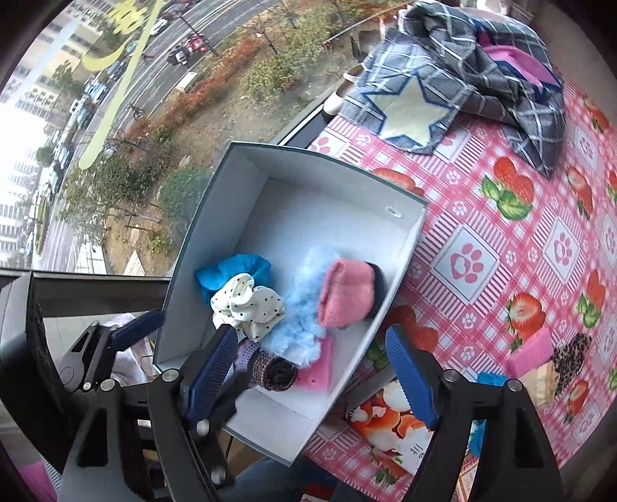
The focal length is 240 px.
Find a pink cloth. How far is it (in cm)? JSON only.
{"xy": [348, 292], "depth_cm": 21.2}
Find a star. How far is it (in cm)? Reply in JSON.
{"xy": [408, 114], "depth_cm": 24.6}
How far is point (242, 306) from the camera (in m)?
0.203
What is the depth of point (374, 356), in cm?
25.9
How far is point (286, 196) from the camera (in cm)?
29.7
